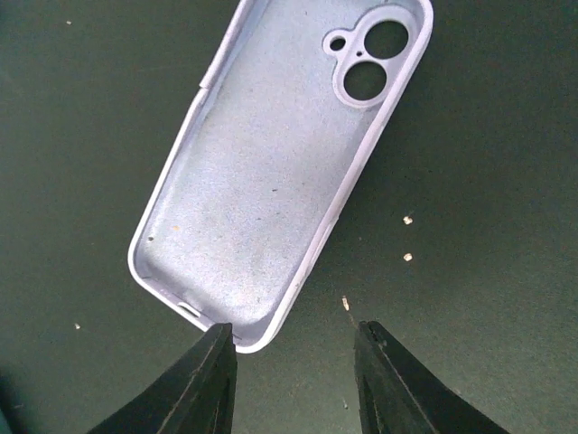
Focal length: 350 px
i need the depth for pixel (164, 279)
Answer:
Close to 16.0cm.
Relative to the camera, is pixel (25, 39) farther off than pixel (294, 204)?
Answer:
yes
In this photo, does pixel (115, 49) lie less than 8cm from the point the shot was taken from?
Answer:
no
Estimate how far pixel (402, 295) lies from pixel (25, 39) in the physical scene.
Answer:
Around 23.3cm, point to point.
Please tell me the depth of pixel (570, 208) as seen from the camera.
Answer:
About 12.0cm from the camera.
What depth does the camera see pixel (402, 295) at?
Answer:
Somewhere near 13.5cm.
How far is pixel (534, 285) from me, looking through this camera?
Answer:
Pixel (534, 285) sits about 12.3cm away.
